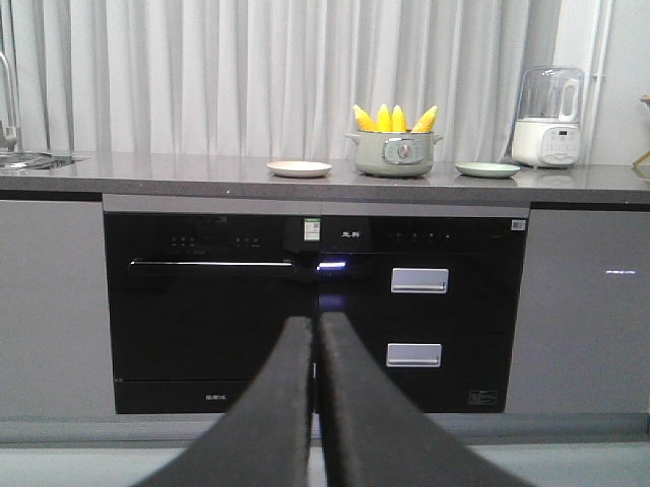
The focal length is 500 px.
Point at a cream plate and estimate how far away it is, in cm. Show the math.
Location: (299, 168)
Opposite edges: (268, 169), (331, 169)
Apparent span = 331 − 268 = 63 px
Real span ≈ 18.3 cm
Distance = focal length × real span ÷ apparent span = 500 × 18.3 ÷ 63 = 145.2 cm
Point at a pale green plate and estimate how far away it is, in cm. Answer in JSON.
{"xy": [486, 169], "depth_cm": 154.0}
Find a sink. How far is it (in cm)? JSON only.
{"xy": [25, 159], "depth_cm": 158.2}
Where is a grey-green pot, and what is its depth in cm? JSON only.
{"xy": [393, 152], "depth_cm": 143.9}
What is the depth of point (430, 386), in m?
1.54
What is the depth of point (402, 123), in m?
1.61
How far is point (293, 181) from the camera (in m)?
1.40
